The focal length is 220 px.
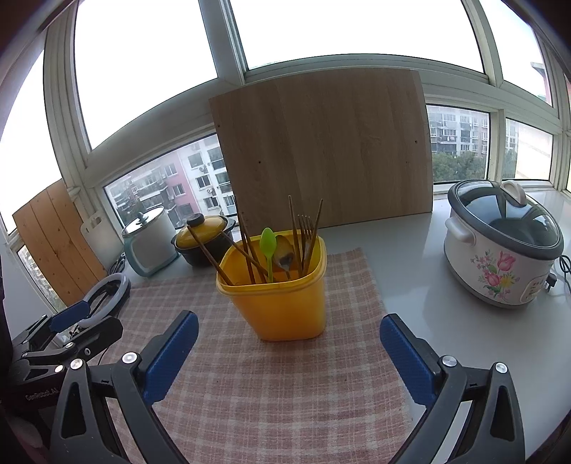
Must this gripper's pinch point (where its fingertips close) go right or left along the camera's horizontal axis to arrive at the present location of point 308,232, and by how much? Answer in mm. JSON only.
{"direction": "right", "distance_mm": 30}

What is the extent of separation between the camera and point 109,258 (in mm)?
684

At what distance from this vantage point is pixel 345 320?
1.120 feet

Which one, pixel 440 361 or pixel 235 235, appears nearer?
pixel 440 361

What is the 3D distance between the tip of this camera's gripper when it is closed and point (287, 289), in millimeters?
112

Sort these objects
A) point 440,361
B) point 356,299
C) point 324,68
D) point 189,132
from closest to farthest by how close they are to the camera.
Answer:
point 440,361 → point 356,299 → point 324,68 → point 189,132

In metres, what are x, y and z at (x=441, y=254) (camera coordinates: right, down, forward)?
(0.343, 0.014, 0.399)

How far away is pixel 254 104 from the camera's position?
444mm

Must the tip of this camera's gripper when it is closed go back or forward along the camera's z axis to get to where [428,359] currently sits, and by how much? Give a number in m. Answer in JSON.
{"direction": "back", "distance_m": 0.064}

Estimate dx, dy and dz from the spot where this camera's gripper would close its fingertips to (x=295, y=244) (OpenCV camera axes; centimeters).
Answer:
(1.1, -4.2, 19.8)

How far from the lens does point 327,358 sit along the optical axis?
0.294 meters

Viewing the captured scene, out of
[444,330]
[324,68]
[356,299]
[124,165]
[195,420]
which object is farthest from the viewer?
[124,165]

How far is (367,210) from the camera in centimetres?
55.8

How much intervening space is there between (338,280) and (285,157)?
1.038 ft

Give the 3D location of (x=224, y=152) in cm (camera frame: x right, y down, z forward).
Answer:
(-16.0, -24.5, 50.6)

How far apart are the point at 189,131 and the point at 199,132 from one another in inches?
1.20

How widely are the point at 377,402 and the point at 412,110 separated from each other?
0.621m

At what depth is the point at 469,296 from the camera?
29.5 centimetres

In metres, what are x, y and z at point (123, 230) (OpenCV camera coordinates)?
(-0.526, -0.057, 0.562)

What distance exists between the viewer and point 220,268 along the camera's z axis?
289 mm

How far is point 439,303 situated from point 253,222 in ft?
1.609

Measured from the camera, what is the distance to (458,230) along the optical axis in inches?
10.64

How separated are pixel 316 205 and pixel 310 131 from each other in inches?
7.49

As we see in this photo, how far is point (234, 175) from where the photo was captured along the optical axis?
53.5cm

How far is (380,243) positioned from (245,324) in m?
0.346

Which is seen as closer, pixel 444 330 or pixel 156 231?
pixel 444 330

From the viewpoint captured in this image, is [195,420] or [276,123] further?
[276,123]
